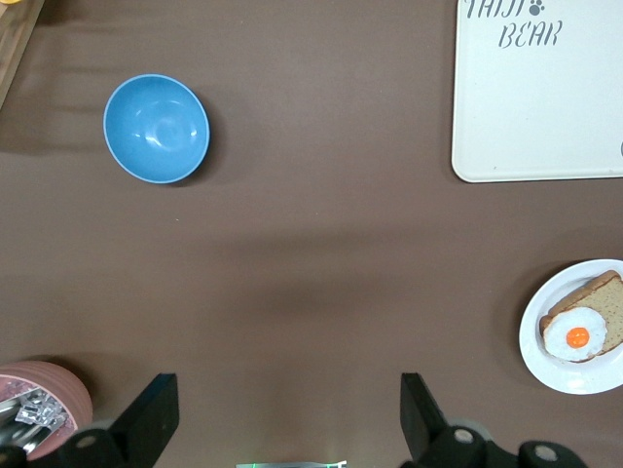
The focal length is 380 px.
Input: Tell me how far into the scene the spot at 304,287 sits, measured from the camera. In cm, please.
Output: around 57.9 cm
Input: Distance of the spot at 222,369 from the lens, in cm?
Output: around 61.0 cm
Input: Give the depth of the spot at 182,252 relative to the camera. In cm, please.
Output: around 56.6 cm
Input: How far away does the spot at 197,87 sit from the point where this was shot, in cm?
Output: around 51.4 cm
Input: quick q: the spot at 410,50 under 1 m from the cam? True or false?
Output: true
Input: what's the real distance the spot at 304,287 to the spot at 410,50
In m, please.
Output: around 0.366 m
